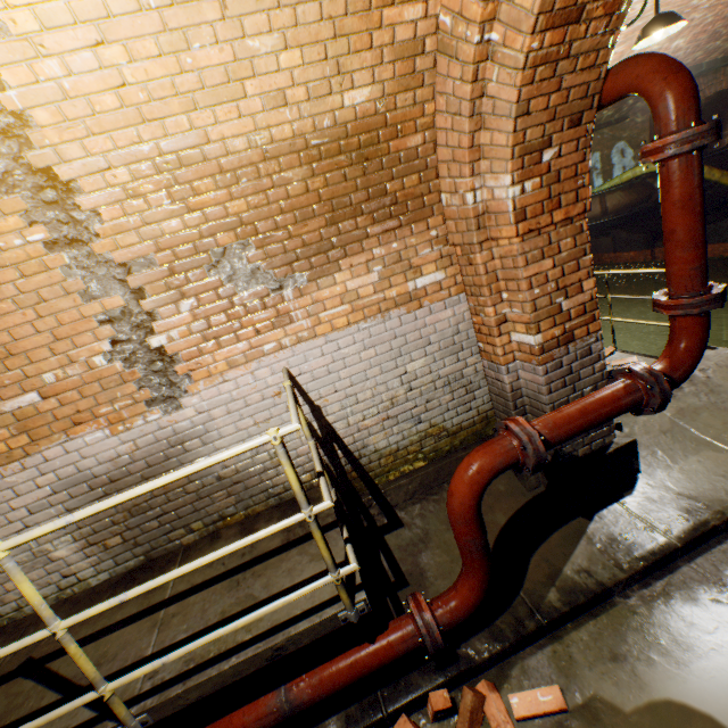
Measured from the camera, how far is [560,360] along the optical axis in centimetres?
311

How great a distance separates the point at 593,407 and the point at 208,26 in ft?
10.5

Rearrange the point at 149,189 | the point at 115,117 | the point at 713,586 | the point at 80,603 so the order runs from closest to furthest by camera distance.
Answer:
the point at 115,117, the point at 149,189, the point at 713,586, the point at 80,603

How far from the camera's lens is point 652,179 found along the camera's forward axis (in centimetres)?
1409

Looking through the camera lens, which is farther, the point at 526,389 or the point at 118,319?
the point at 526,389

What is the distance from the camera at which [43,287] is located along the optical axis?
2512 mm

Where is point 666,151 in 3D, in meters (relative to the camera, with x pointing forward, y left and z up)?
(2.19, -1.81, 1.27)

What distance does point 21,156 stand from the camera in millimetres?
2074

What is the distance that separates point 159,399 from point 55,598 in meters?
1.99

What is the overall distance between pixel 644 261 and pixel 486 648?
17485 mm

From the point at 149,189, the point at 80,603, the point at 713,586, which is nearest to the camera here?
the point at 149,189

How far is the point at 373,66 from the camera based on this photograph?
2432 mm

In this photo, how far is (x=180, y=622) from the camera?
2512mm

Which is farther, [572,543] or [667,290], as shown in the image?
[572,543]

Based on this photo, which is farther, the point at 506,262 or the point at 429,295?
the point at 429,295

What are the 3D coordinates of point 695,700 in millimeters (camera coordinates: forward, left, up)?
(2092, -1905, -1932)

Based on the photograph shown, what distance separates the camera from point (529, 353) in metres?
3.12

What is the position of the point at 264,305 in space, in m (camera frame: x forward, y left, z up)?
(3.02, 0.83, 0.49)

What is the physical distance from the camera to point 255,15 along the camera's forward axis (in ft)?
6.59

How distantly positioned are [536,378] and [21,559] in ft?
15.0

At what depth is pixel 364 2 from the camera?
7.08ft

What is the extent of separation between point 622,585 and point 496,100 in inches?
141

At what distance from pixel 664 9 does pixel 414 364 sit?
745 centimetres
